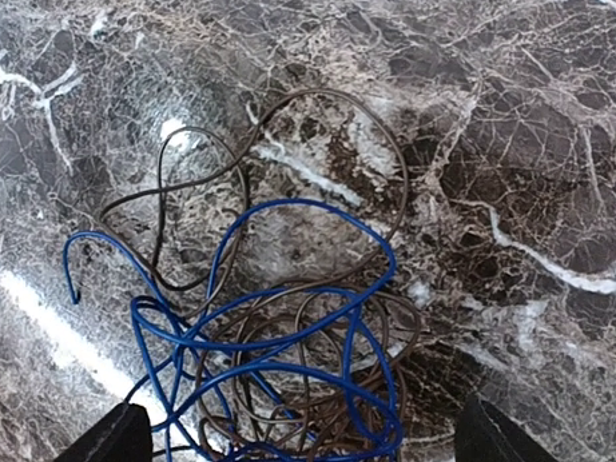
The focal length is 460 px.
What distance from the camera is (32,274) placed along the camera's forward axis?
0.190m

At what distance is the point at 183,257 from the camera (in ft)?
0.582

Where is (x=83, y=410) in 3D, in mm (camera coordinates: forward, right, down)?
(179, -100, 82)

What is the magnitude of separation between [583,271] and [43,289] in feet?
0.751

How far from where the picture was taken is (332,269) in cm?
16.7

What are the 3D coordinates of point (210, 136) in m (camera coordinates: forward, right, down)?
(0.181, -0.040, -0.038)

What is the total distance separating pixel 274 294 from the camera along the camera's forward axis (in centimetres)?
16.9

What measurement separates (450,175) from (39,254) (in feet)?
0.604

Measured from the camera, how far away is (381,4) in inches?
6.84

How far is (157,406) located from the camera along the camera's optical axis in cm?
17.3

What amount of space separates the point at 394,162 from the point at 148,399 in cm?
13.7

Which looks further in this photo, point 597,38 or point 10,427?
point 10,427

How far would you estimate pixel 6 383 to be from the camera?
18.8 centimetres

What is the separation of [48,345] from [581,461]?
0.762ft

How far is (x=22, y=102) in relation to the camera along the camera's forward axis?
20.3cm

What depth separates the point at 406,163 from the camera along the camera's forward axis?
166 mm

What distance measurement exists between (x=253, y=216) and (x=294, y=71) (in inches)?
2.40

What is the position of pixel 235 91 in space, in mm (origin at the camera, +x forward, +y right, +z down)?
(181, -30, -57)

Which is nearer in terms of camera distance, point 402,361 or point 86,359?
point 402,361

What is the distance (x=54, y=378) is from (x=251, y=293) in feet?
0.352
